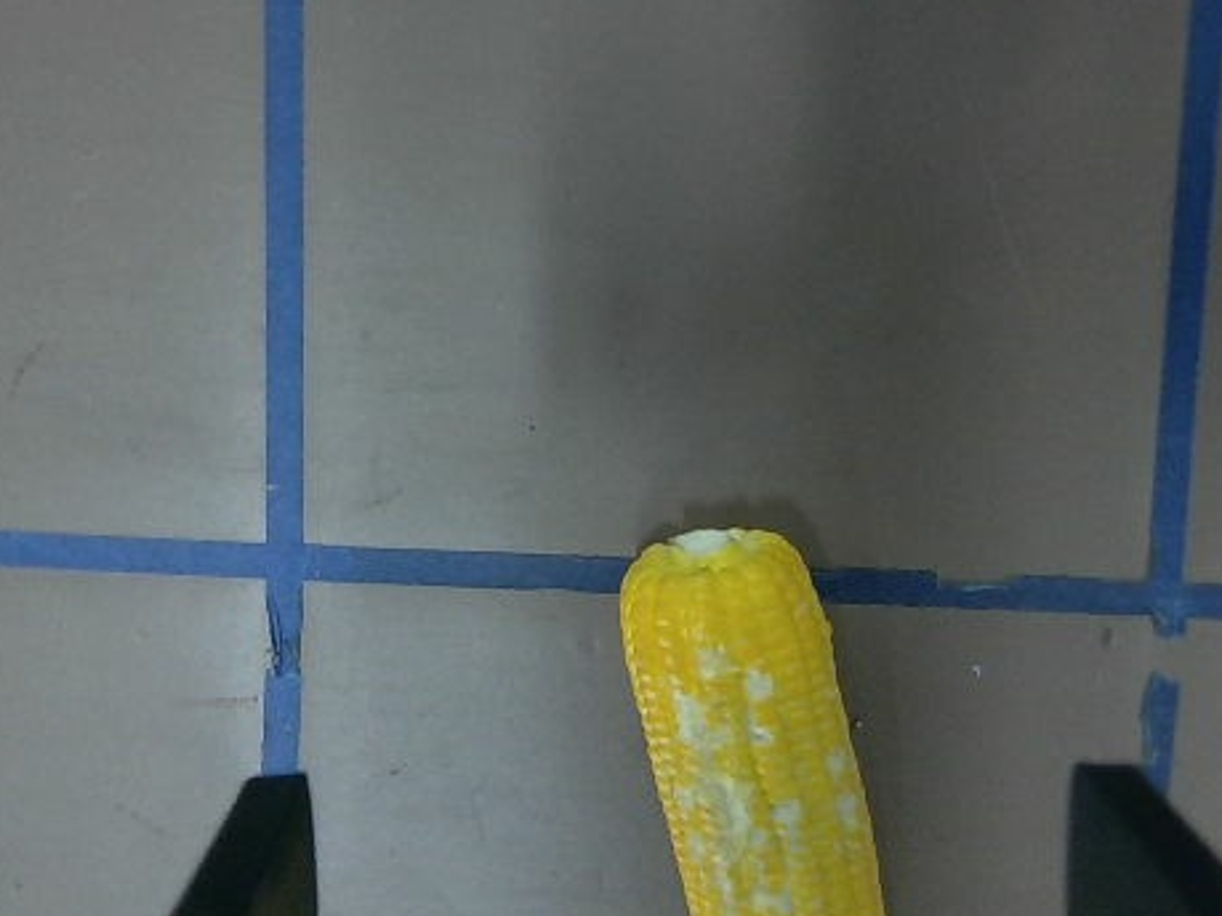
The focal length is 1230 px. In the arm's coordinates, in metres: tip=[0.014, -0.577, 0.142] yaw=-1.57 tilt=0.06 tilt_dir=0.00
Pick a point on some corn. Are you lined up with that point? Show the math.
Corn: pixel (728, 632)
Going straight down, the gripper lands at: (639, 554)
Offset right in the image: about 0.020 m
Offset up in the image: about -0.013 m
Image right, in the arm's axes = (cos(yaw), sin(yaw)) = (cos(-1.57), sin(-1.57)) = (0.001, -1.000)
Image up, in the arm's axes = (-sin(yaw), cos(yaw)) = (1.000, 0.001)
Move = offset right * image right + offset up * image up = 0.020 * (0.001, -1.000) + (-0.013) * (1.000, 0.001) = (-0.013, -0.020) m
New position = tip + move = (0.014, -0.577) + (-0.013, -0.020) = (0.001, -0.597) m
Distance to move = sqrt((-0.013)^2 + (-0.020)^2) = 0.024 m
Lined up (within 0.02 m)? 0.024 >= 0.02, so no
